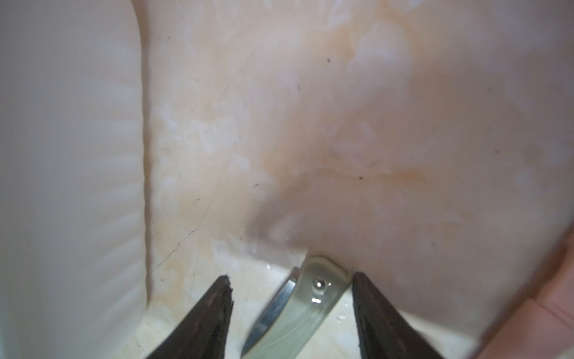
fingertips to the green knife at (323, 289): 17 millimeters
